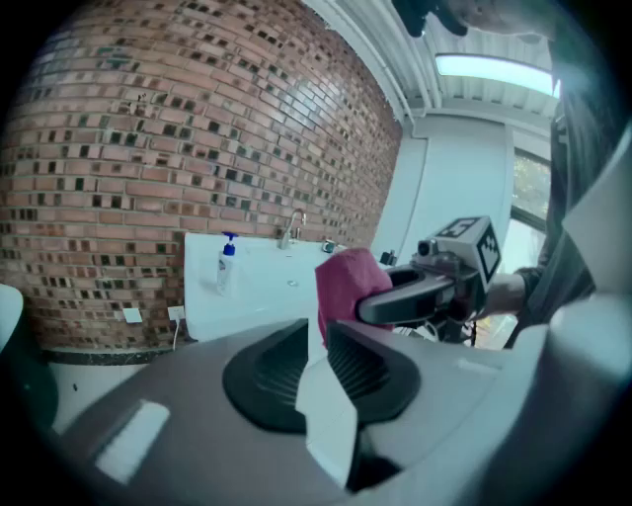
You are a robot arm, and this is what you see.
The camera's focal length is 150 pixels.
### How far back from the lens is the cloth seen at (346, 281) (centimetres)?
That's 14.0 cm.

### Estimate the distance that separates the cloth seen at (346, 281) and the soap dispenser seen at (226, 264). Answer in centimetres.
It comes to 32.4 cm.

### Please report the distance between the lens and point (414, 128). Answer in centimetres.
Somewhere near 145.8 cm.

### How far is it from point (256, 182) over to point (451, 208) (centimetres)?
roughly 188.1 cm

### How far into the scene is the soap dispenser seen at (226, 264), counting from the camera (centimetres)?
About 33.9 cm from the camera.

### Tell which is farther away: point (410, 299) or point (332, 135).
Point (332, 135) is further.

